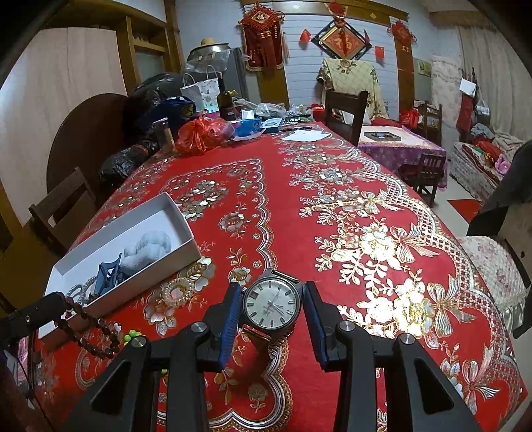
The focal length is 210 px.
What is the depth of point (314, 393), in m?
0.127
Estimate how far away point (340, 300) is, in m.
0.192
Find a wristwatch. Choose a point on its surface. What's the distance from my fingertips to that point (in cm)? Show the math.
Where the fingertips would meet: at (269, 292), depth ≈ 12.9 cm
Wristwatch: at (272, 300), depth ≈ 11.0 cm
Forward = object depth − fingertip depth = 11.0 − 12.9 = -1.9 cm
Right of the fingertips ≈ 0.2 cm
Down from the fingertips ≈ -0.1 cm
Total distance = √(forward² + right² + down²) = √((-1.9)² + 0.2² + (-0.1)²) = 1.9 cm
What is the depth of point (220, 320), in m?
0.084
